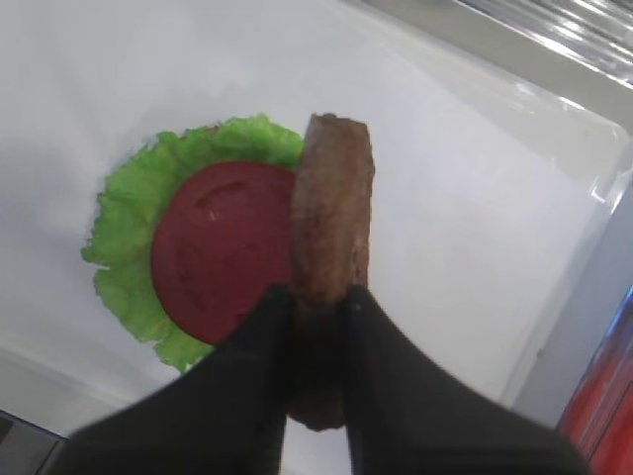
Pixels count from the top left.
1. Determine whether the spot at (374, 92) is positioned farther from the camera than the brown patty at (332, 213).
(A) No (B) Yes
B
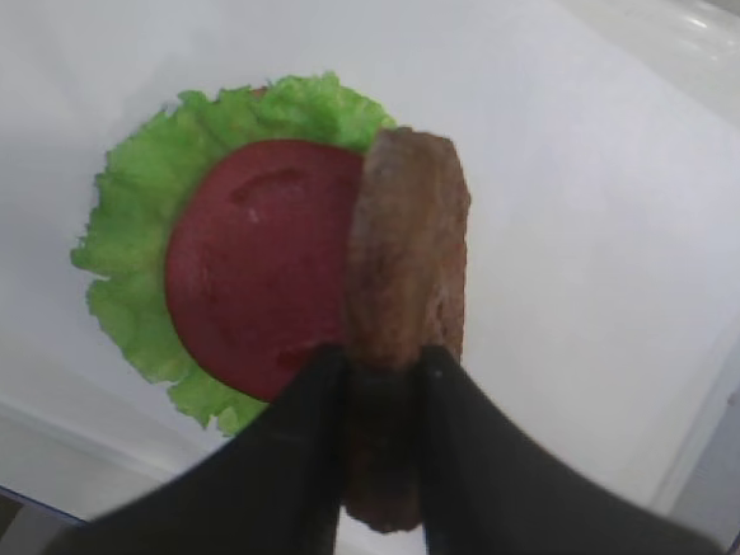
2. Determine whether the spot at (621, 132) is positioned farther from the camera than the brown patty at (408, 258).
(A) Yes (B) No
A
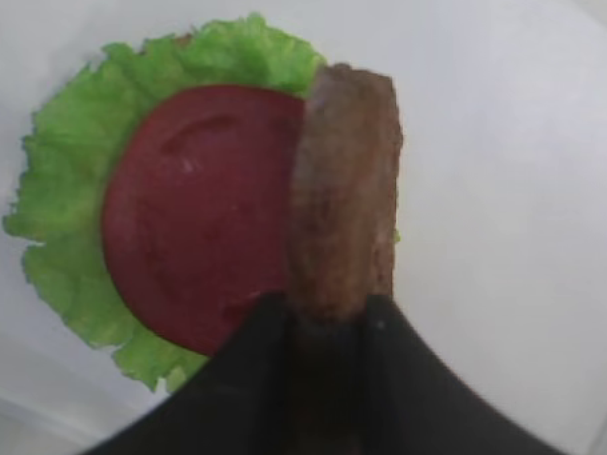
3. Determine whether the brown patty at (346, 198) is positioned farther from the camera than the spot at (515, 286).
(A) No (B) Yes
A
